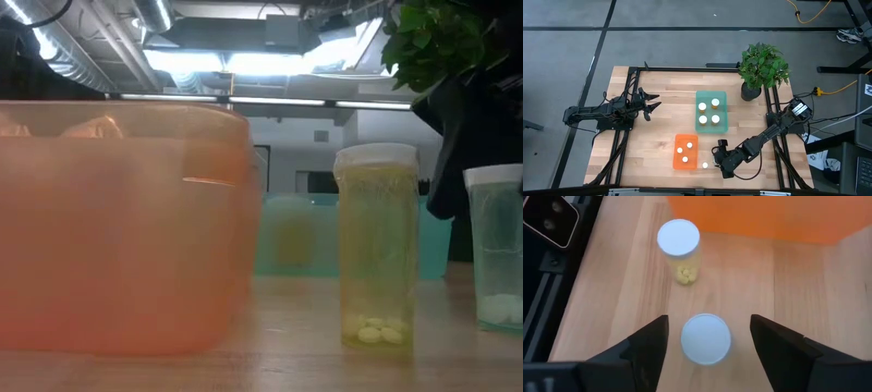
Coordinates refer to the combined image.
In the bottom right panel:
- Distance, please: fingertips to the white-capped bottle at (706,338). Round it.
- 2 centimeters.
